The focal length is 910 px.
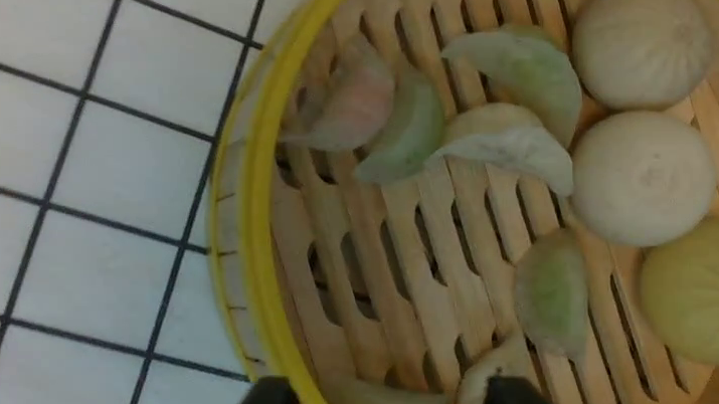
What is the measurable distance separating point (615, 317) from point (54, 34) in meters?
0.219

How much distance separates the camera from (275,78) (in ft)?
0.871

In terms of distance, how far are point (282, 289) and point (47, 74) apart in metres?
0.105

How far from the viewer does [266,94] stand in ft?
0.864

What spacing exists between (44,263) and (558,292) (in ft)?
0.565

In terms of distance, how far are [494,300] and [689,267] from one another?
0.073 metres

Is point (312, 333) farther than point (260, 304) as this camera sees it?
Yes

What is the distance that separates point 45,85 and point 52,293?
6.8cm

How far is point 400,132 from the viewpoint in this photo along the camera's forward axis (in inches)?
11.77

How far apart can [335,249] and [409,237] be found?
0.027 meters

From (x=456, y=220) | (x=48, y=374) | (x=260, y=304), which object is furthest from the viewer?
(x=456, y=220)

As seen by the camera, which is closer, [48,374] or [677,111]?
[48,374]

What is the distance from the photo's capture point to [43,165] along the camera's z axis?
0.978 ft

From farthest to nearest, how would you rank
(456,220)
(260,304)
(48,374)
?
(456,220), (48,374), (260,304)

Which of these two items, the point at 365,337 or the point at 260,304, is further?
the point at 365,337

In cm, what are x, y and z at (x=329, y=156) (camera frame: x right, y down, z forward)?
(-1.0, -1.5, 30.4)

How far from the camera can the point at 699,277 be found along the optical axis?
322 millimetres

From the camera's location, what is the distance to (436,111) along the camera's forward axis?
30.4 centimetres

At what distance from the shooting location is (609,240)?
328mm

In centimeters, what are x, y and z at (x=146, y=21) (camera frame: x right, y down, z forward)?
(-7.3, -6.2, 31.3)

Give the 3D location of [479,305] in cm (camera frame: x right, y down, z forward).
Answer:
(4.2, 3.6, 31.6)

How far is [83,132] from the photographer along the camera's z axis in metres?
0.303

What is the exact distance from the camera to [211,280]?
0.310 metres
